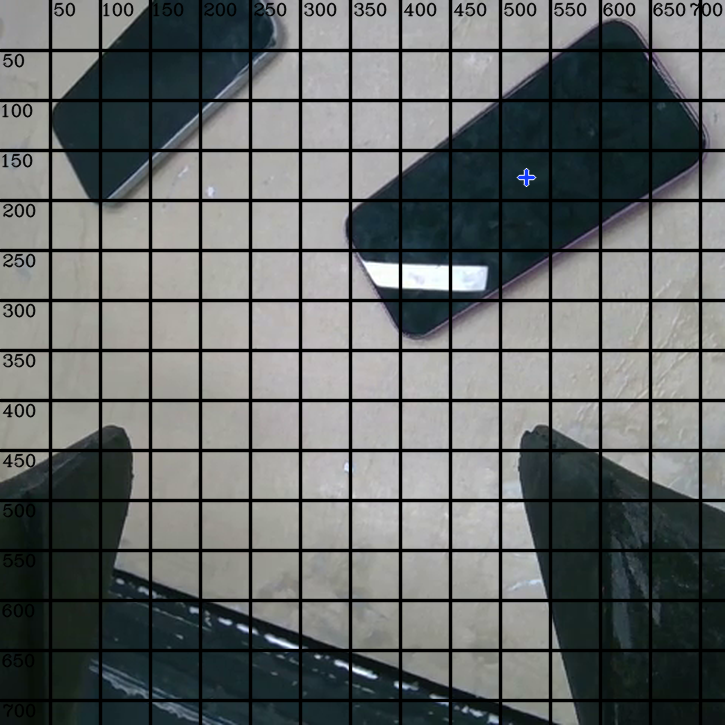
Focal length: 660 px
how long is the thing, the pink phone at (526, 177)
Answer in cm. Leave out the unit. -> 14.4
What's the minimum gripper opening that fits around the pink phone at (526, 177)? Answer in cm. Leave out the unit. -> 6.9
